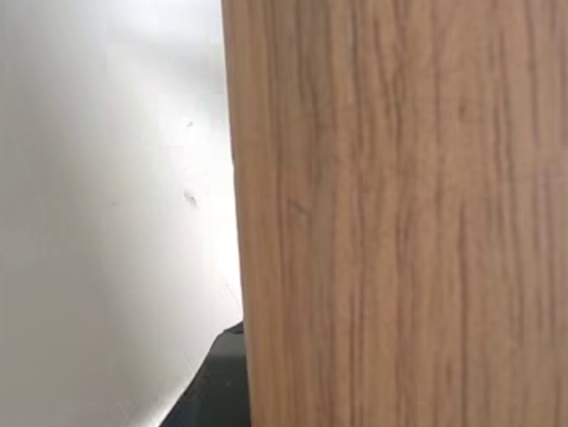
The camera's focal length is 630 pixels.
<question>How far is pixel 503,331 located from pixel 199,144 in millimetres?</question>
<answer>about 208 millimetres</answer>
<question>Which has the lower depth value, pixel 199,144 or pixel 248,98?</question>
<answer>pixel 248,98</answer>
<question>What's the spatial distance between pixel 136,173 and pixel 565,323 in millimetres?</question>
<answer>about 174 millimetres</answer>
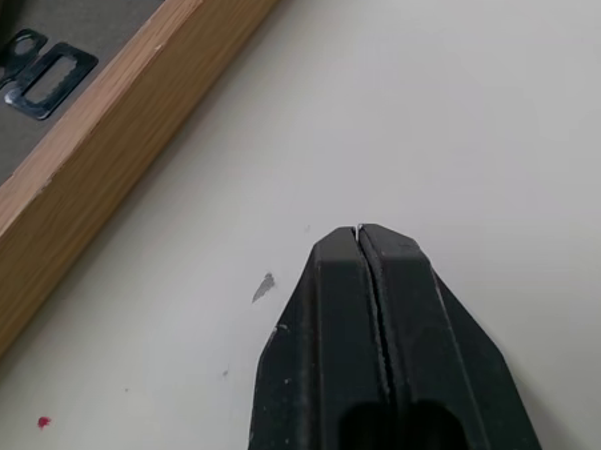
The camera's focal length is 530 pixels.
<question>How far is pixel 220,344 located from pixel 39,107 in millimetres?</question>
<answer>about 68 millimetres</answer>
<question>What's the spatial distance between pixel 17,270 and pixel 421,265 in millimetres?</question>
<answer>about 81 millimetres</answer>
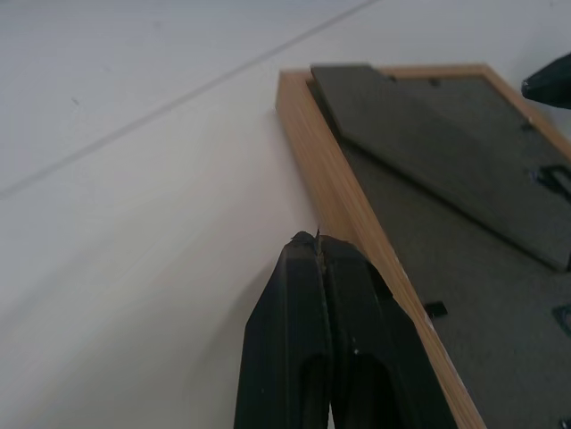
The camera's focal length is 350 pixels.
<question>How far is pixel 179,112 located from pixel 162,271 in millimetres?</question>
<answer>about 84 millimetres</answer>
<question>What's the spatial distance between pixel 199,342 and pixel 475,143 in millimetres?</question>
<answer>about 129 millimetres</answer>
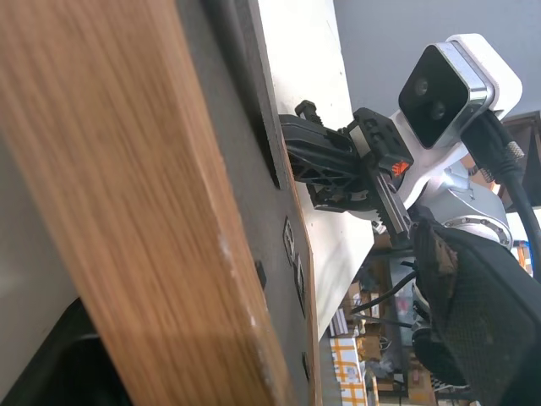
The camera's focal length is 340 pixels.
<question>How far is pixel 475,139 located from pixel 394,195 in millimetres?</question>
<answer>about 45 millimetres</answer>
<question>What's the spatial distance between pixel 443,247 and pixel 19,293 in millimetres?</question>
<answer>about 90 millimetres</answer>
